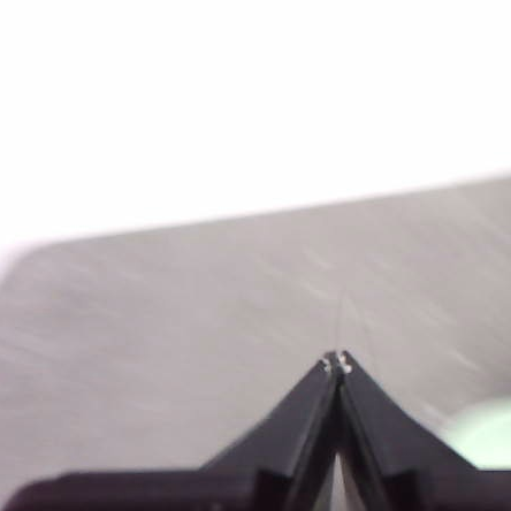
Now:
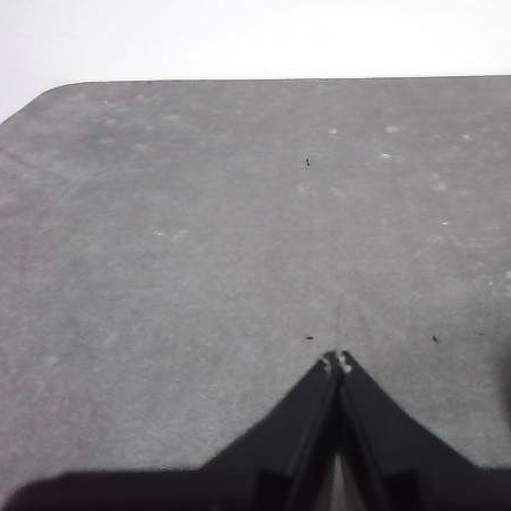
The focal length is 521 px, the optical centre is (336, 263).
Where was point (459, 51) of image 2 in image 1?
[376, 174]
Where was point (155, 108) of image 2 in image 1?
[120, 264]
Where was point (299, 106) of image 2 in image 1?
[246, 244]
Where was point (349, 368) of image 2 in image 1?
on the gripper
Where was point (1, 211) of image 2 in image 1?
[2, 400]
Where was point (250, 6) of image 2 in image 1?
[193, 163]
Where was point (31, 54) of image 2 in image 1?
[0, 226]
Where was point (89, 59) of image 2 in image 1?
[53, 223]
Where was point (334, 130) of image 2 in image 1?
[278, 268]
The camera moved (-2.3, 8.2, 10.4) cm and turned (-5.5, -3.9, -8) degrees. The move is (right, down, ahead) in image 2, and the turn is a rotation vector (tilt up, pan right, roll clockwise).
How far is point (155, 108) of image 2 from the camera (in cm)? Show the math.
In image 1: (120, 264)
Lens distortion: small
Corrected for the turn = (120, 264) rotated by (5.5, 3.9, 8) degrees = (164, 187)
Disparity in y = 187 - 108 = 79 px
Pixels from centre = 187 - 263 = -76 px
Depth = (focal length * move down - pixels from centre * move ahead) / disparity = (521 * 8.2 - (-76) * 10.4) / 79 = (4272.2 - (-790.4)) / 79 = 5062.6 / 79 = 64.1 cm
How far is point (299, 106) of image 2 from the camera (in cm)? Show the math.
In image 1: (246, 244)
Lens distortion: small
Corrected for the turn = (246, 244) rotated by (5.5, 3.9, 8) degrees = (288, 184)
Disparity in y = 184 - 106 = 78 px
Pixels from centre = 184 - 263 = -79 px
Depth = (focal length * move down - pixels from centre * move ahead) / disparity = (521 * 8.2 - (-79) * 10.4) / 78 = (4272.2 - (-821.6)) / 78 = 5093.8 / 78 = 65.3 cm
